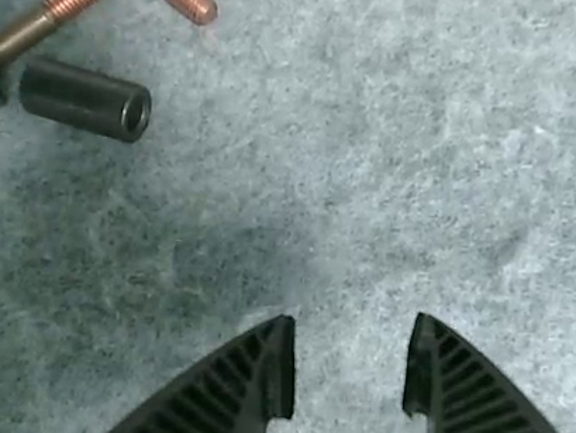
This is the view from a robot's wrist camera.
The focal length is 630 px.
| depth at the point at 241,421 | 4.0 in |
| depth to the sleeve at pixel 86,98 | 7.6 in |
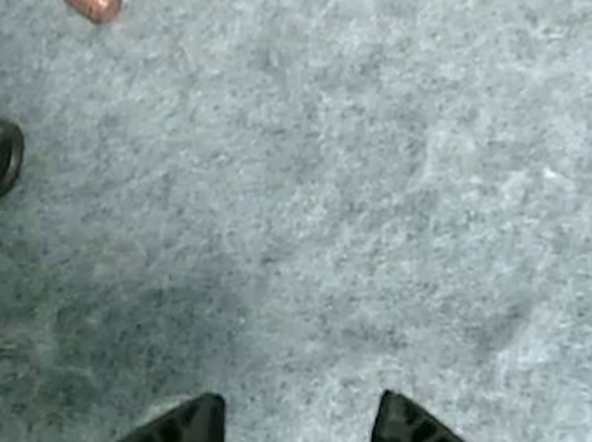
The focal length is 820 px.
| depth at the point at 510,100 | 7.7 in |
| depth to the point at 106,328 | 7.1 in |
